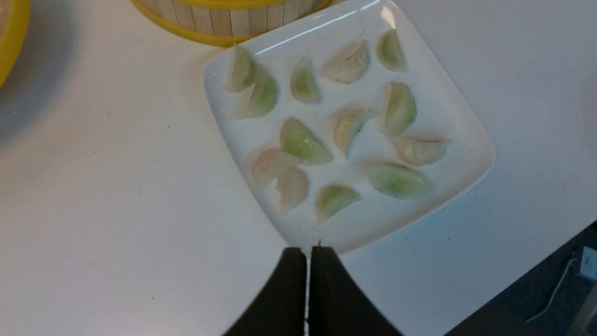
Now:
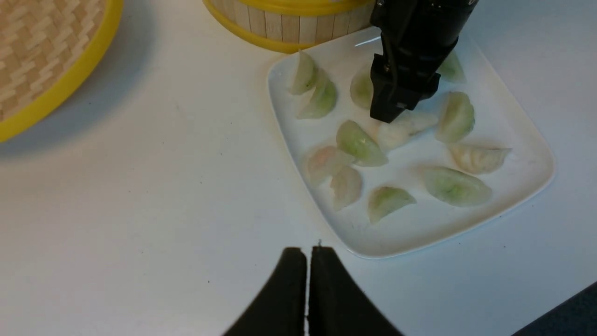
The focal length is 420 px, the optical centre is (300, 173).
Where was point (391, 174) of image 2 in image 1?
[336, 172]
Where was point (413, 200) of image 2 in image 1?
[359, 198]
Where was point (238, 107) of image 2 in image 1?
[173, 109]
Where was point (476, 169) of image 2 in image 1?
[419, 161]
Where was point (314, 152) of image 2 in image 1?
[256, 154]
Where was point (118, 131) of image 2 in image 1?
[40, 144]
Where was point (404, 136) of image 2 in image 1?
[348, 132]
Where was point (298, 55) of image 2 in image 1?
[234, 50]
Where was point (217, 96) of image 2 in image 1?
[149, 99]
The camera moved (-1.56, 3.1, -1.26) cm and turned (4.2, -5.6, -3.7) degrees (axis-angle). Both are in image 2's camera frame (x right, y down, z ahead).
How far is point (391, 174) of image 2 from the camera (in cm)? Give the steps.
Match in image 1: (336, 172)
Lens distortion: small
Without the rotation = (336, 172) rotated by (-4.2, 5.6, 3.7) degrees = (377, 207)
Shift in y = 207 − 174 = 33 px
Pixels from centre = 207 − 173 = 34 px
Depth = (focal length × move down − pixels from centre × move ahead) ÷ shift = (420 × 3.1 − 34 × (-1.26)) ÷ 33 = (1302 − (-42.84)) ÷ 33 = 1344.84 ÷ 33 = 40.8 cm
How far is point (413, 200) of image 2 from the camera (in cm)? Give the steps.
Match in image 1: (359, 198)
Lens distortion: small
Without the rotation = (359, 198) rotated by (-4.2, 5.6, 3.7) degrees = (399, 235)
Shift in y = 235 − 200 = 35 px
Pixels from centre = 235 − 173 = 62 px
Depth = (focal length × move down − pixels from centre × move ahead) ÷ shift = (420 × 3.1 − 62 × (-1.26)) ÷ 35 = (1302 − (-78.12)) ÷ 35 = 1380.12 ÷ 35 = 39.4 cm
